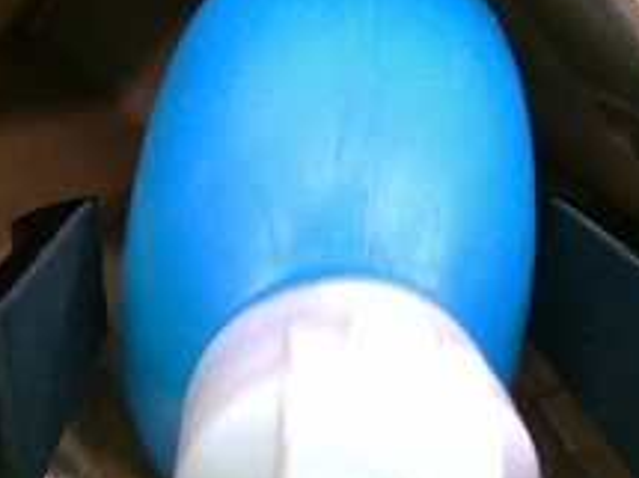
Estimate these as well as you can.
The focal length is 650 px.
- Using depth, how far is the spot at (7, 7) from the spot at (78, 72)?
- about 5.0 centimeters
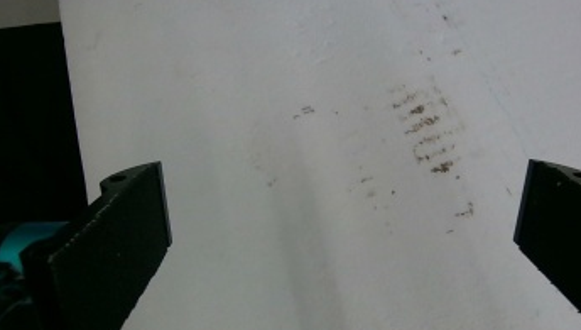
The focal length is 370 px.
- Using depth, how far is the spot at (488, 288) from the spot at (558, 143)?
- about 11.7 centimeters
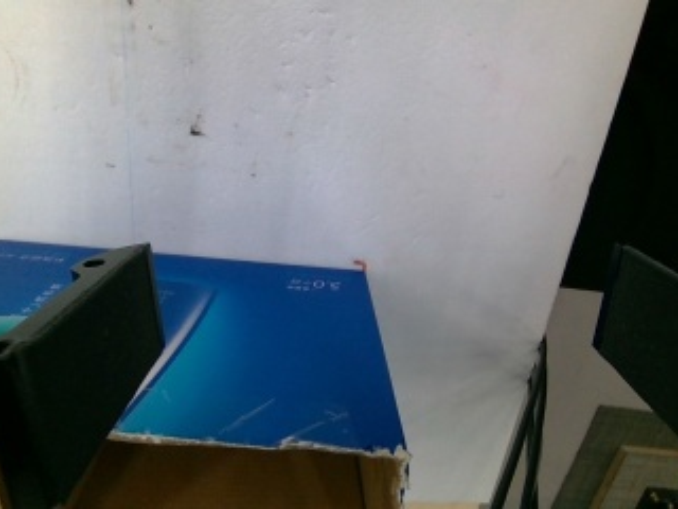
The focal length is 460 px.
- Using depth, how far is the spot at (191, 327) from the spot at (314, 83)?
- about 15.3 centimeters
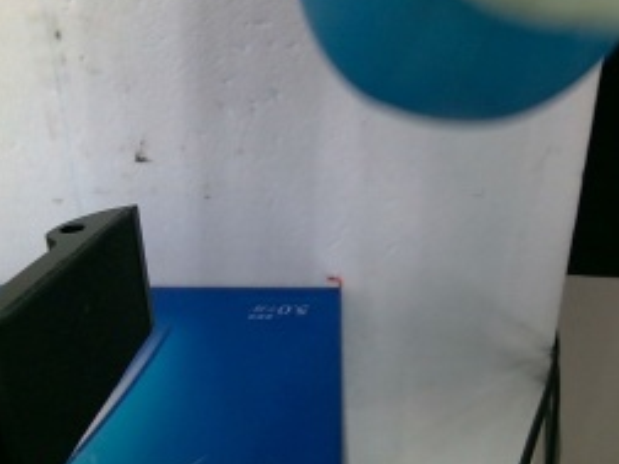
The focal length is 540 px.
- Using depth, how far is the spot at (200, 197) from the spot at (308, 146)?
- about 6.9 centimeters
